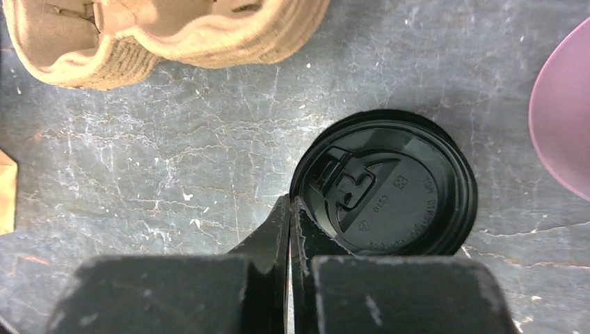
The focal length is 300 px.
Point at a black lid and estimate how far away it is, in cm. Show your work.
Location: (384, 181)
Endpoints: (291, 182), (474, 182)
Apparent size = 474 - 291 = 183 px
Real size ~ 8.7 cm
Distance from the camera = focal length * real size / apparent size = 300 * 8.7 / 183 = 14.3 cm
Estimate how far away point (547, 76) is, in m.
0.148
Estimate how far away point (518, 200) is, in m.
0.165
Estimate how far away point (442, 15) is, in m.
0.164
